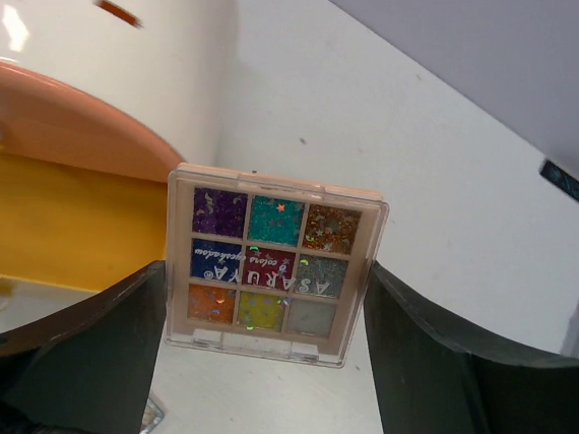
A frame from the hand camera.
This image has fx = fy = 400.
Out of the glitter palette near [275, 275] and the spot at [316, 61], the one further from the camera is the spot at [316, 61].
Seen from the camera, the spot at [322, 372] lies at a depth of 39.3 centimetres.
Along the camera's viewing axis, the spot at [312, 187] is 13.0 centimetres out.
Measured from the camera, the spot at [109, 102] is 19.9 centimetres away.
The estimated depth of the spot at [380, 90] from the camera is 52.5 centimetres.
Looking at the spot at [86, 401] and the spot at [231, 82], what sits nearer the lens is the spot at [86, 401].
